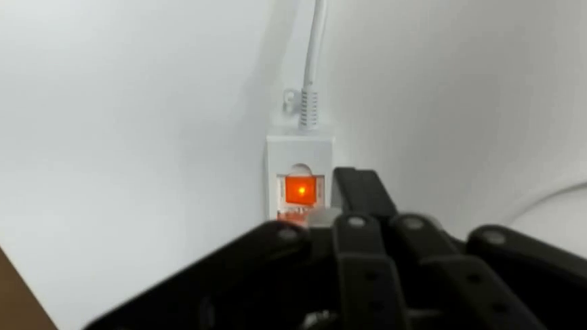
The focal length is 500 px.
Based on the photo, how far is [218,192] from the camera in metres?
0.385

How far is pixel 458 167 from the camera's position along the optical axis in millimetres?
367

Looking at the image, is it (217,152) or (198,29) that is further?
(217,152)

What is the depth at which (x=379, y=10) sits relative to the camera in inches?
13.40

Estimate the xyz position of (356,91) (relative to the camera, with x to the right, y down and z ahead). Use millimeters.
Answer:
(45, -53, 357)

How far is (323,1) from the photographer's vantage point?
339 millimetres

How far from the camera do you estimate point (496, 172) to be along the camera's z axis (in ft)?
1.200

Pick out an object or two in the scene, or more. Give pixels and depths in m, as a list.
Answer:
- lit switch (299, 190): 0.342 m

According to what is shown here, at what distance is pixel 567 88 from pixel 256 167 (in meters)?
0.222

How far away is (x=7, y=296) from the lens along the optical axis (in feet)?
2.610

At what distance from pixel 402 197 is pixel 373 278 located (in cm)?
28.5

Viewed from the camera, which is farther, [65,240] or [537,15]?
[65,240]

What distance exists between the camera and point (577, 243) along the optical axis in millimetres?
376

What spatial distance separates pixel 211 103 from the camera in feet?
1.200

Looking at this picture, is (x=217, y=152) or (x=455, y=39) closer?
(x=455, y=39)

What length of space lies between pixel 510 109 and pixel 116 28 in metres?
0.287

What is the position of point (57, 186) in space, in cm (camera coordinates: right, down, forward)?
(-19.1, 1.7, 39.4)

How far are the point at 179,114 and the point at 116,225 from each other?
0.109 meters
